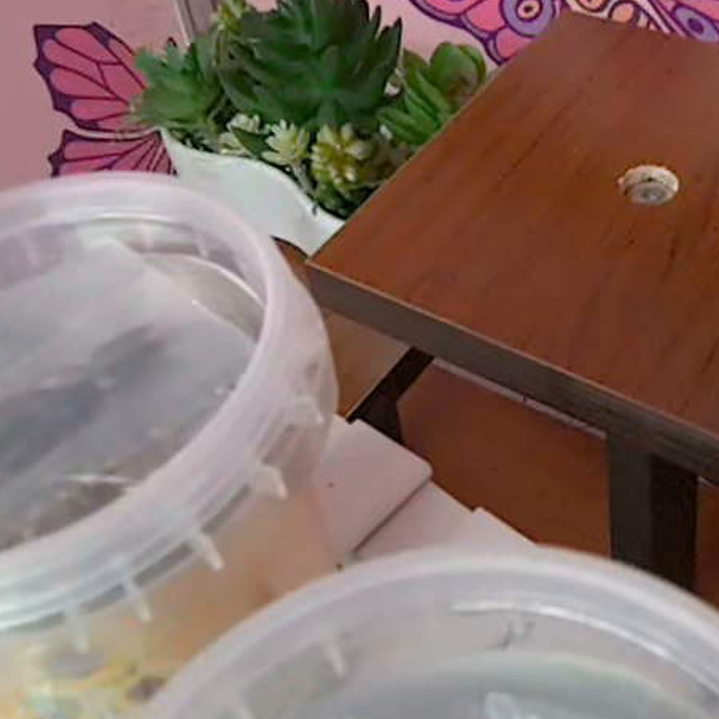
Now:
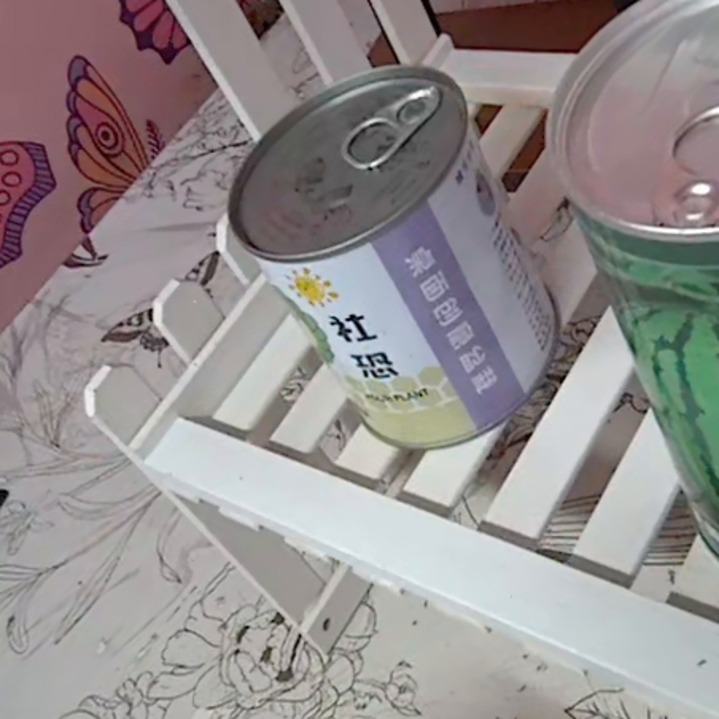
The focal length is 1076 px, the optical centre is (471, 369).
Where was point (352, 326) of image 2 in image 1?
out of view
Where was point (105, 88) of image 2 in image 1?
hidden
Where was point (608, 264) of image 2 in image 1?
out of view
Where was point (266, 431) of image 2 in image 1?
out of view
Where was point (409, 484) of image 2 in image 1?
out of view
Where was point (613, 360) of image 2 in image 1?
out of view
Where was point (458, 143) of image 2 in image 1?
out of view
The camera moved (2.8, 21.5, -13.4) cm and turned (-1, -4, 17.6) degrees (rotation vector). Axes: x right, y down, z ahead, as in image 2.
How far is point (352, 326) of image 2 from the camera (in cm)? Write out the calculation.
Match in image 1: out of view, so can't triangulate
Depth ≈ 30.1 cm
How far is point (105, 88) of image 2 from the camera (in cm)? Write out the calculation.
Match in image 1: hidden, so can't triangulate
Depth ≈ 84.8 cm
